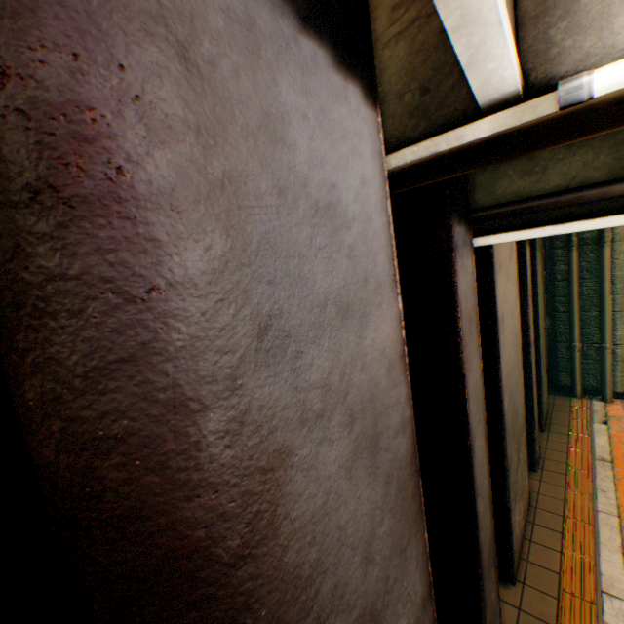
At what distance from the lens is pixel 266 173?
0.91 metres

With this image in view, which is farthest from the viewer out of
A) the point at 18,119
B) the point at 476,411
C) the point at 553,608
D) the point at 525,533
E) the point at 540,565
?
the point at 525,533

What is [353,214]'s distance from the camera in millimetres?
1255

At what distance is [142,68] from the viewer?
67 cm

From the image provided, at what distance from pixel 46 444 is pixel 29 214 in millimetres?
511

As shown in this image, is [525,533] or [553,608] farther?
[525,533]

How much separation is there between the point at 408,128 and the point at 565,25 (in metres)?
0.65

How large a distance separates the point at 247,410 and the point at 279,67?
103 cm

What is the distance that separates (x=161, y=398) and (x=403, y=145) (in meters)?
1.66

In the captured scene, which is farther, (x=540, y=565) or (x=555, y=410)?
(x=555, y=410)

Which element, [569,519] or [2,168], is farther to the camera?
[569,519]

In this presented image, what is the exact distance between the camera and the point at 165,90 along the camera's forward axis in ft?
2.28

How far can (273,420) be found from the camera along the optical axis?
91 cm

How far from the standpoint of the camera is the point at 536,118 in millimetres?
1188

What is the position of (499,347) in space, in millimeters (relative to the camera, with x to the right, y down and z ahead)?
(2067, 392, 3436)

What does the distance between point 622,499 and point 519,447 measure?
218 cm

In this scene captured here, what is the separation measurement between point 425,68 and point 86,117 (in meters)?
1.56

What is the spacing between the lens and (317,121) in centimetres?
109

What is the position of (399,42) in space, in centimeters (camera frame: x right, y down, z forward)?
(44, -135, 157)

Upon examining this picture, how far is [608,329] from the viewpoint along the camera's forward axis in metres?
7.09

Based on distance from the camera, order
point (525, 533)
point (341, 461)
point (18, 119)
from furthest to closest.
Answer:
point (525, 533), point (341, 461), point (18, 119)

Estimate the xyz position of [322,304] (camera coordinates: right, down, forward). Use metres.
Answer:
(0.04, -0.03, 1.09)

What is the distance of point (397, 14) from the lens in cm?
155
